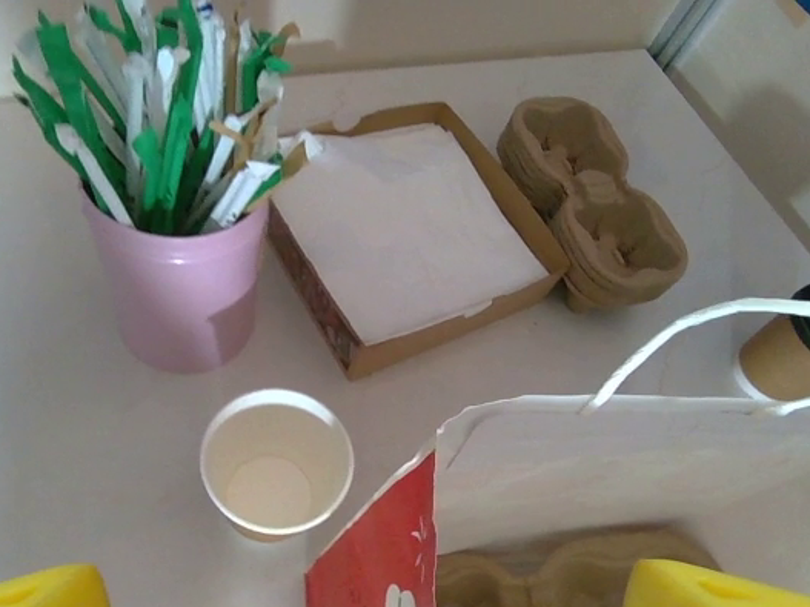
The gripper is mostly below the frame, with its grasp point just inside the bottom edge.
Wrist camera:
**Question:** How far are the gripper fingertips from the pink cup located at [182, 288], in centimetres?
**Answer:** Around 30.4 centimetres

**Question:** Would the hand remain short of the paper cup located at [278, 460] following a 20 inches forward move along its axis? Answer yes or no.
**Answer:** No

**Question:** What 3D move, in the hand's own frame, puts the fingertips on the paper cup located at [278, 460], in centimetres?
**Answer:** 6.0 centimetres to the left, 18.0 centimetres down and 29.9 centimetres forward

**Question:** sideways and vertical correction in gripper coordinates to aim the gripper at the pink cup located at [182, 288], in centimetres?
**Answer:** 10.9 centimetres to the left and 4.3 centimetres down

